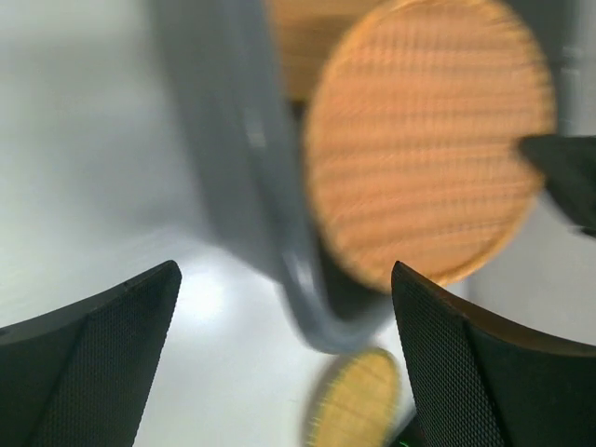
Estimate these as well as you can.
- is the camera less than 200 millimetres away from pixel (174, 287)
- yes
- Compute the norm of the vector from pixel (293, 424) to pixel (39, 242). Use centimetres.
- 32.2 centimetres
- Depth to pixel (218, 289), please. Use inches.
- That's 12.5 inches.
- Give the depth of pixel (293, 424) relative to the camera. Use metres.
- Pixel (293, 424) sits about 0.409 metres away.
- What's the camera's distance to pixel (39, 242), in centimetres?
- About 22.5 centimetres.
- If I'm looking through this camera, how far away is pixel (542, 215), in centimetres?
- It's about 56.9 centimetres away.
